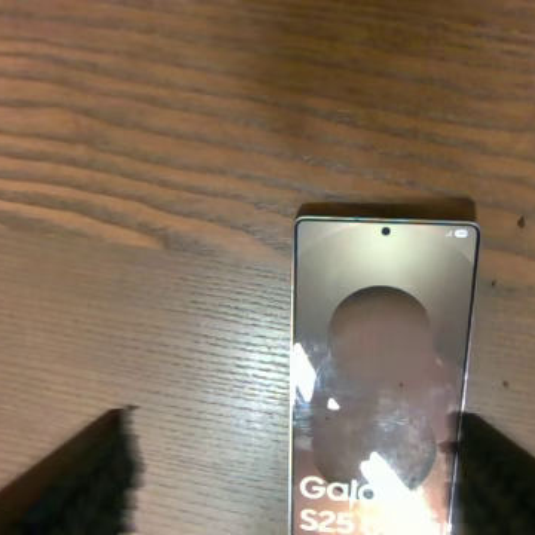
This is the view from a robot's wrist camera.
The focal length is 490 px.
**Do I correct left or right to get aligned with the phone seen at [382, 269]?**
right

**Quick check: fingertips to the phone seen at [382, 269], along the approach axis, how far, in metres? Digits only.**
0.116

